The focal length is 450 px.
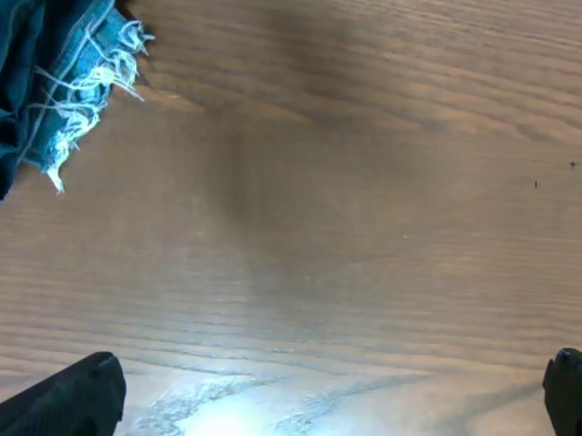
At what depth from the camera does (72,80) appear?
0.957ft

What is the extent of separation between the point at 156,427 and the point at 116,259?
111mm

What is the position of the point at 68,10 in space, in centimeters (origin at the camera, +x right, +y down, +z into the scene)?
(-13.4, -12.6, 28.3)

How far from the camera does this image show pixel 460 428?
30.5cm

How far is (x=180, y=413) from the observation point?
29.7 centimetres

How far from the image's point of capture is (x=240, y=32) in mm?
333

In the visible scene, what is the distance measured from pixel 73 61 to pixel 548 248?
35.5 centimetres

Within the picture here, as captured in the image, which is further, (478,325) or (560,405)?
(478,325)

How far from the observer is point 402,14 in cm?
34.3

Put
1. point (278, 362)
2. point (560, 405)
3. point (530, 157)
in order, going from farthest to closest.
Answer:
1. point (530, 157)
2. point (278, 362)
3. point (560, 405)

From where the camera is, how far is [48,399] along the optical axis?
7.6 cm

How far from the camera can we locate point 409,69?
0.34 metres

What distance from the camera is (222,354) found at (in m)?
0.30

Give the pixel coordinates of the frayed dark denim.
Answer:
(4, 92)

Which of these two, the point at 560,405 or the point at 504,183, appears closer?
the point at 560,405

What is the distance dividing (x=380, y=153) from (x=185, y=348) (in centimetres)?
19.2

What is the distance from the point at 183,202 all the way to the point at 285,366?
0.430 feet

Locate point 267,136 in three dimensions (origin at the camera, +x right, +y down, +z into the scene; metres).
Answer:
(-0.016, -0.058, 0.324)
